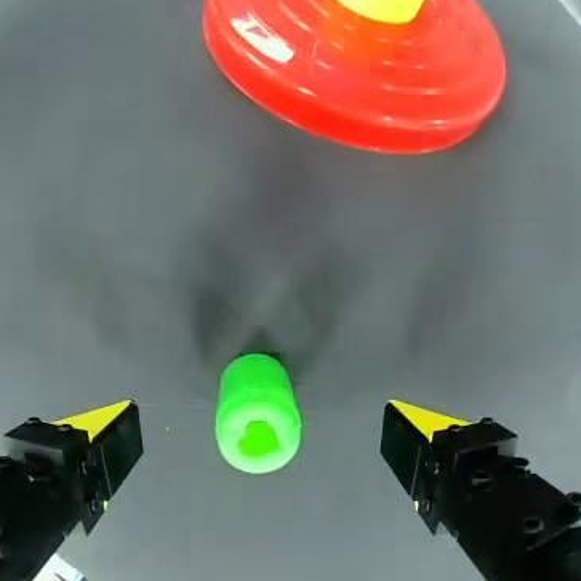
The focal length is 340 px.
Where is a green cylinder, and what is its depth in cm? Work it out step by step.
Location: (258, 423)
Opposite edges: (216, 413), (298, 413)
Apparent span = 298 - 216 = 82 px
True span ~ 2.2 cm
Depth = focal length * true span / apparent span = 340 * 2.2 / 82 = 9.1 cm
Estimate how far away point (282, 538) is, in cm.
13.4
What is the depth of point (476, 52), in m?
0.119
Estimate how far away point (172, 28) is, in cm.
13.3
